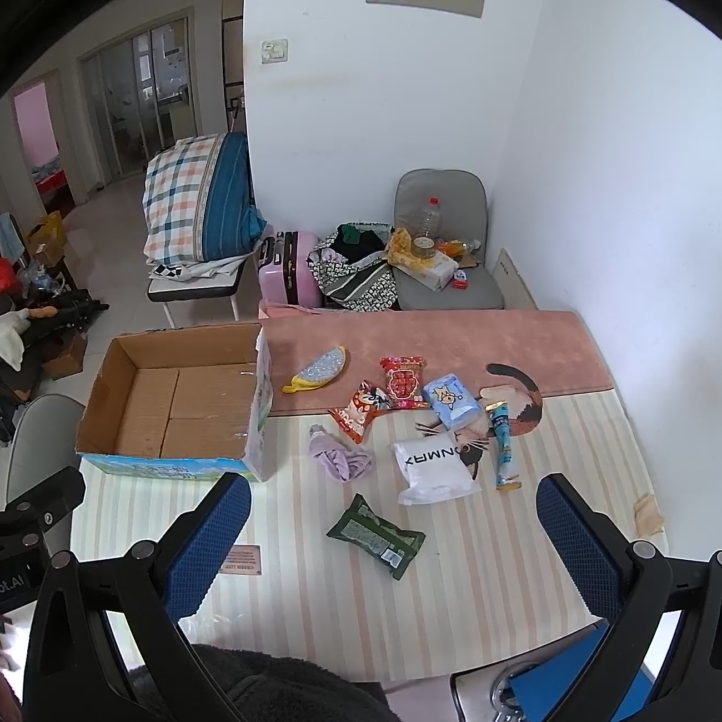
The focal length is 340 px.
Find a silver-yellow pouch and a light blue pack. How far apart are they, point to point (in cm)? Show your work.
Silver-yellow pouch: pixel (317, 369), depth ≈ 61.3 cm
Light blue pack: pixel (451, 402), depth ≈ 59.4 cm
Offset across the image ≈ 24.6 cm
Depth offset = 61.3 - 59.4 = 1.9 cm
Distance = sqrt(offset across the image^2 + depth offset^2) = sqrt(24.6^2 + 1.9^2) = 24.7 cm
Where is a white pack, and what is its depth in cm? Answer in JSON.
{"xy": [435, 470], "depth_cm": 49.8}
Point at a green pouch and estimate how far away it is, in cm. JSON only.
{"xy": [376, 536], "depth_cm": 45.7}
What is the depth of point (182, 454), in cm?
50.8
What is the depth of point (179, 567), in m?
0.062
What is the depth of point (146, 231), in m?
2.065
